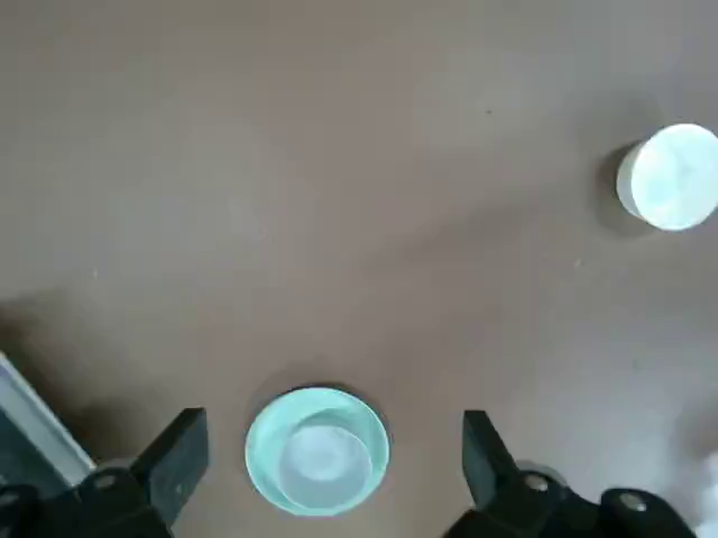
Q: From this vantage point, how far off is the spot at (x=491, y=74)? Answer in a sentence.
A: Looking through the camera, the spot at (x=491, y=74) is about 20.1in away.
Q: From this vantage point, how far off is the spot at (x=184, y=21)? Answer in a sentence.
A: Looking through the camera, the spot at (x=184, y=21) is about 18.8in away.
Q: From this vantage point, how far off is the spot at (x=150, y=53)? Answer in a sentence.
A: Looking through the camera, the spot at (x=150, y=53) is about 19.0in away.
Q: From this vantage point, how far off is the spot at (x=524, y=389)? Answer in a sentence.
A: Looking through the camera, the spot at (x=524, y=389) is about 23.2in away.
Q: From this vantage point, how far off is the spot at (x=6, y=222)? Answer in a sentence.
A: Looking through the camera, the spot at (x=6, y=222) is about 19.8in away.
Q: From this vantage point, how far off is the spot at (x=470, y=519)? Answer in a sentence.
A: Looking through the camera, the spot at (x=470, y=519) is about 3.1in away.
